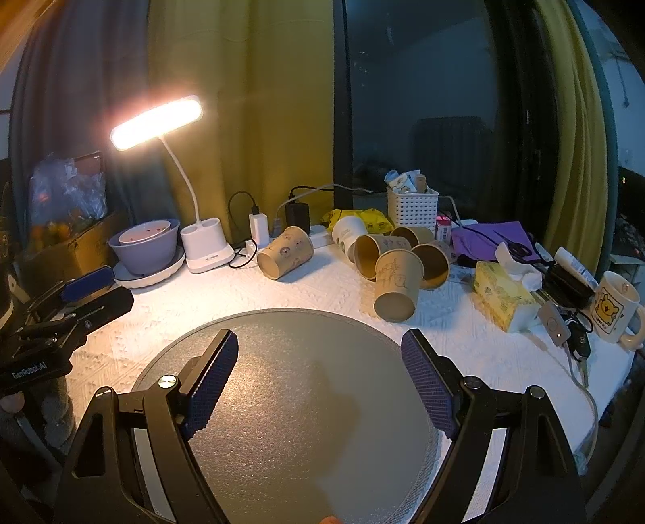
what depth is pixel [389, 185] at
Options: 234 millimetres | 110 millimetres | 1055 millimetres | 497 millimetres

497 millimetres

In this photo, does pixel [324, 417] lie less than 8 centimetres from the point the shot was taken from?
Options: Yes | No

No

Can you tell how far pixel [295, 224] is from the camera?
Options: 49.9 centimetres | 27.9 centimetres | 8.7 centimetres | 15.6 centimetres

49.9 centimetres

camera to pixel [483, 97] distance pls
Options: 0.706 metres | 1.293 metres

0.706 metres

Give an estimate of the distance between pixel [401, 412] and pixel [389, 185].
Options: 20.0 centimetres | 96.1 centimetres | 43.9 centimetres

43.9 centimetres

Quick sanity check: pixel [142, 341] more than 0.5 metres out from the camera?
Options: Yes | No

No

